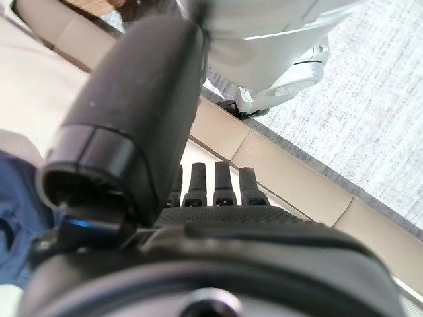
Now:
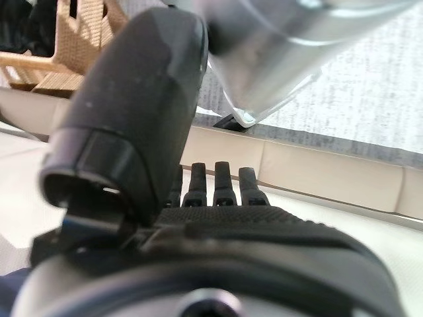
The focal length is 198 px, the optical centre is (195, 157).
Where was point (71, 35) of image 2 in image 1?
out of view
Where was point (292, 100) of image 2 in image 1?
[291, 109]
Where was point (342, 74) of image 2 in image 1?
[343, 105]
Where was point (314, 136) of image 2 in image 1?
[297, 149]
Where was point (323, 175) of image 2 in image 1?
[285, 176]
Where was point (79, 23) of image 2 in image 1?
out of view
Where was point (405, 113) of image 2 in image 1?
[381, 160]
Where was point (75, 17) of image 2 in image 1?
out of view
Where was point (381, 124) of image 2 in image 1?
[356, 161]
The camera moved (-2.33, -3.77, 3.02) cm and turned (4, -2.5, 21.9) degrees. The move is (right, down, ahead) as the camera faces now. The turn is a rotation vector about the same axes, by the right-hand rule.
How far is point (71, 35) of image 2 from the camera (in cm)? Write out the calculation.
In image 1: out of view, so can't triangulate
Depth by eye ≈ 41.5 cm
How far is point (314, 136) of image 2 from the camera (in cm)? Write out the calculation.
In image 1: (297, 149)
Lens distortion: small
Corrected for the turn = (297, 149) rotated by (-4, 2.5, -21.9) degrees = (299, 123)
Parallax in x = 299 − 314 = -15 px
Pixels from centre = 299 − 195 = 104 px
Depth = (focal length × move right − pixels from centre × move ahead) ÷ parallax = (198 × (-2.33) − 104 × 3.02) ÷ (-15) = (-461.34 − 314.08) ÷ (-15) = -775.42 ÷ (-15) = 51.7 cm
